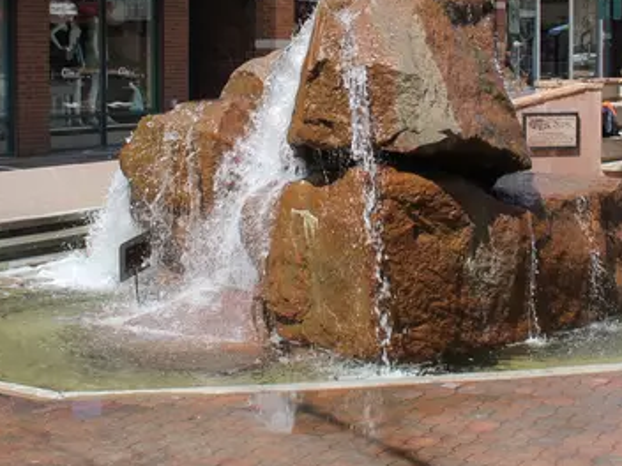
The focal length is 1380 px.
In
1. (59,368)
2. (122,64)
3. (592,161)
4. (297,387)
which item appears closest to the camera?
(297,387)

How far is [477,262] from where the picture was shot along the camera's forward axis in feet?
28.8

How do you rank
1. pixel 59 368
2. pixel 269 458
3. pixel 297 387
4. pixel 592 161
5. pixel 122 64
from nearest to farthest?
pixel 269 458 → pixel 297 387 → pixel 59 368 → pixel 592 161 → pixel 122 64

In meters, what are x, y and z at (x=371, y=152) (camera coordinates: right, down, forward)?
(0.39, -0.51, 8.70)

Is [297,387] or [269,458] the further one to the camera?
[297,387]

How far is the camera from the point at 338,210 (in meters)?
8.74

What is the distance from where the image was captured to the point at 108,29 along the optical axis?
21.9 meters

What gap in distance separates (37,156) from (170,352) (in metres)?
12.2

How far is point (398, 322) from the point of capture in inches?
338

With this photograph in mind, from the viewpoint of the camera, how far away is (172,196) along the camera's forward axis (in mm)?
11427

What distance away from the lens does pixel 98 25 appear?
71.0ft

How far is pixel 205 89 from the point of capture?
26.2 metres

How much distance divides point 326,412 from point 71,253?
676cm

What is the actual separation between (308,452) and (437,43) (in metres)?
3.59

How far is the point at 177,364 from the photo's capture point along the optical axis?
28.0ft

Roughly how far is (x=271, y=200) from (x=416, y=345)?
1982 mm

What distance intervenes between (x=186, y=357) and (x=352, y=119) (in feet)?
5.94

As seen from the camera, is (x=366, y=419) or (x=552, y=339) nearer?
(x=366, y=419)

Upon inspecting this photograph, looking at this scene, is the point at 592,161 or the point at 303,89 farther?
the point at 592,161

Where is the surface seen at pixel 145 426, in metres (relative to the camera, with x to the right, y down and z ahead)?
(-0.75, 0.89, 6.55)

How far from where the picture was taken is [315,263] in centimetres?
880

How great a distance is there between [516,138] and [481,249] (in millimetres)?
815

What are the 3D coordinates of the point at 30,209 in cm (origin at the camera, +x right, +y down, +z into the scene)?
(-285, -26, 1441)
